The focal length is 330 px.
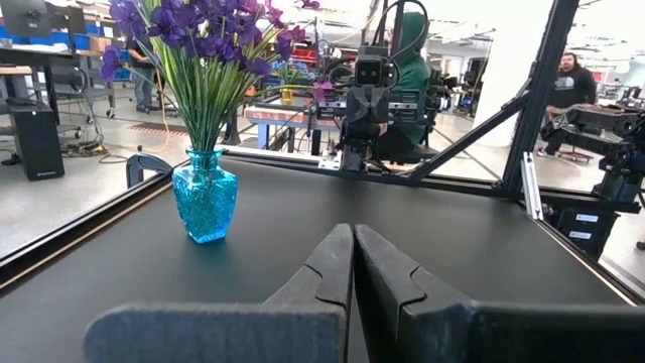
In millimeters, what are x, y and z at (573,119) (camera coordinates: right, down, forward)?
(695, -181, 901)

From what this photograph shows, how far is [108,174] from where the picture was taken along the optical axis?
2.998 meters

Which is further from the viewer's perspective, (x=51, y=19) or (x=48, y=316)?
(x=51, y=19)

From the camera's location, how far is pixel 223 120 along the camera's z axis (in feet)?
1.374

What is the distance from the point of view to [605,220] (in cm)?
72.6

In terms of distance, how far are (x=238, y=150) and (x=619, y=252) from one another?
3.031 meters

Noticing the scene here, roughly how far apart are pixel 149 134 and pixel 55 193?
1.740 metres

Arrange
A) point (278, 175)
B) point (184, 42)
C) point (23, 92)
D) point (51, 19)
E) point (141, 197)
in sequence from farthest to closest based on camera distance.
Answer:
1. point (51, 19)
2. point (23, 92)
3. point (278, 175)
4. point (141, 197)
5. point (184, 42)

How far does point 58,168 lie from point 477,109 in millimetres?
4666

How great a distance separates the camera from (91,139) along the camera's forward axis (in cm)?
368.2

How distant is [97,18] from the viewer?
3.923 metres

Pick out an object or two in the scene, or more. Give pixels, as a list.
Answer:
- person (571, 81)

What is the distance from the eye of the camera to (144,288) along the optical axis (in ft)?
1.143

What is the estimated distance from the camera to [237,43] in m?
0.384

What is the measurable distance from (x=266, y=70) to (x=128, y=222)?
0.305 m

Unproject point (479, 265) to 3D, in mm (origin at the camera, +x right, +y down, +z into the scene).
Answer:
(219, 115, 460)

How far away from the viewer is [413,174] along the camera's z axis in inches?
29.37

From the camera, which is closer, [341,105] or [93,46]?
[341,105]
